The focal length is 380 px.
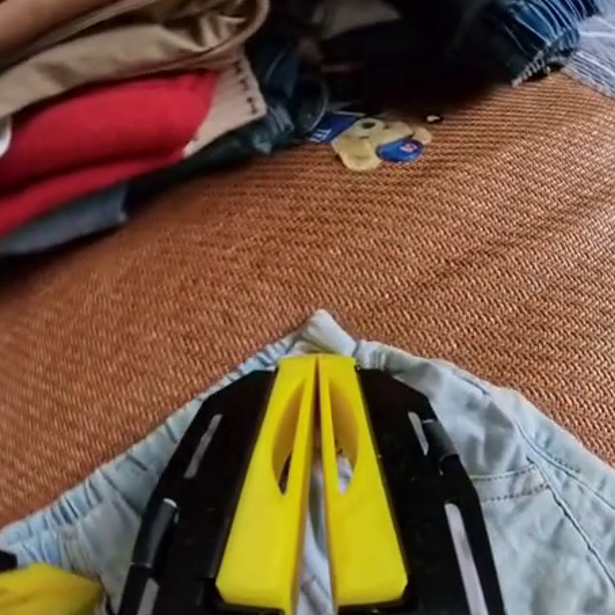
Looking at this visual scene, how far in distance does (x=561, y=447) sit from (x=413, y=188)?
20.3 centimetres

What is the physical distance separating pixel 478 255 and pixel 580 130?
0.619 ft

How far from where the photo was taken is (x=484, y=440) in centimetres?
17.6

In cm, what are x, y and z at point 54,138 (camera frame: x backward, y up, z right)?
(-20.6, 11.3, -16.2)

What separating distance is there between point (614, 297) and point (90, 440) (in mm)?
369

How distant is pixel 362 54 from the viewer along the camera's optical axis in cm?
30.2

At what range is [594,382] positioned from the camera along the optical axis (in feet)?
0.594

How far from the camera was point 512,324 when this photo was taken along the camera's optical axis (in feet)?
0.690

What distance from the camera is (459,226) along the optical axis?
251mm

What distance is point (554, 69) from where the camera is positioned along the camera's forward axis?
0.315 metres

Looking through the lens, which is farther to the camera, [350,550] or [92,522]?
[92,522]

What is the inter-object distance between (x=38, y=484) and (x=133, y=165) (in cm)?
24.2

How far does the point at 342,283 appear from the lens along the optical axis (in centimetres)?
24.7

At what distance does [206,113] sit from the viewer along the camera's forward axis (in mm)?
256

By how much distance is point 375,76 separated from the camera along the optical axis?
0.317m

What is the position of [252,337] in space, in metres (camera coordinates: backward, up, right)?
(-0.241, -0.019, -0.035)

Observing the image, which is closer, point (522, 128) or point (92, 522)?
point (92, 522)

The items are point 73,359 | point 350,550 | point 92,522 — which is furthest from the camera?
point 73,359

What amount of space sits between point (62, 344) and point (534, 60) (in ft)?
1.489

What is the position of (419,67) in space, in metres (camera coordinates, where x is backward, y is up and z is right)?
(-0.299, 0.217, 0.094)

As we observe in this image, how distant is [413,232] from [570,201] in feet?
0.422

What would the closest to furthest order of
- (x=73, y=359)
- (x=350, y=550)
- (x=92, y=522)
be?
(x=350, y=550), (x=92, y=522), (x=73, y=359)
